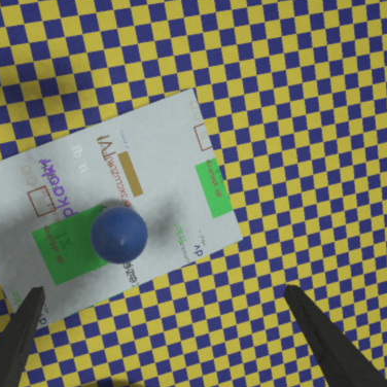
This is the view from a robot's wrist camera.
distance the ball at (118,234) to the book at (90,176) = 0.059 m
camera-to-ball at (118,234) distance = 0.214 m
viewer distance to the book at (90,176) = 0.243 m
pixel (365,197) distance from viewpoint = 0.336 m
camera range to pixel (87,318) = 0.267 m
real distance pixel (249,265) to pixel (87,318) = 0.152 m
